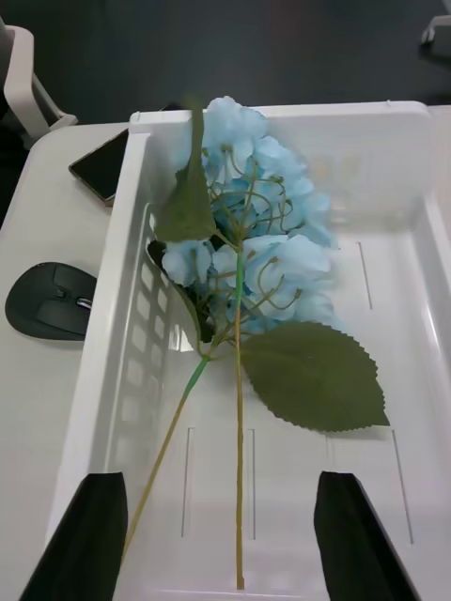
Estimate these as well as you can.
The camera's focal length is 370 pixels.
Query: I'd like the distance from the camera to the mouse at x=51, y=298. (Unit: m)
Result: 0.334 m
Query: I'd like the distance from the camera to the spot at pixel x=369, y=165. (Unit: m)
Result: 0.325 m
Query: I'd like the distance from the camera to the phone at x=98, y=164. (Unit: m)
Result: 0.442 m
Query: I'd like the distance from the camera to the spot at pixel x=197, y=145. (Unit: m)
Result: 0.263 m
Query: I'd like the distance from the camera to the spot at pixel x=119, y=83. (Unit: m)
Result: 1.915 m
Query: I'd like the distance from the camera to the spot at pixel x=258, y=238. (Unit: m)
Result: 0.273 m
